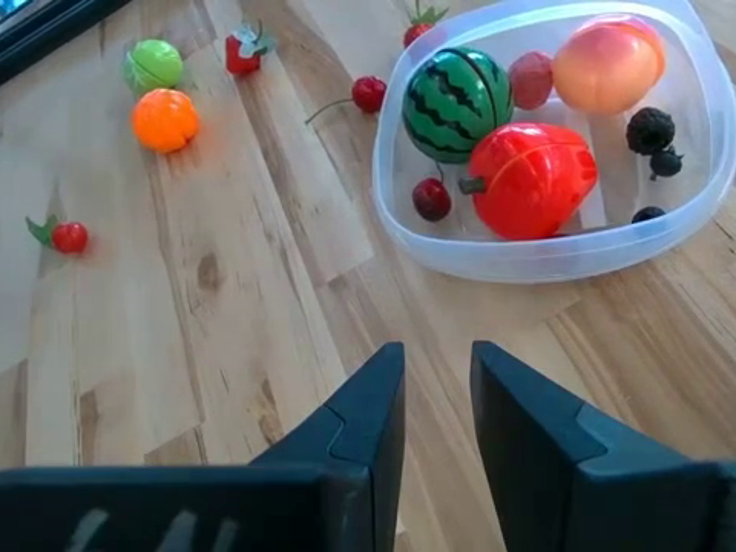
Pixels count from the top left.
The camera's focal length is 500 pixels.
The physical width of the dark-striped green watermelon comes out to 0.062 meters.
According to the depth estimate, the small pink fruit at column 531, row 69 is 0.301 meters from the camera.
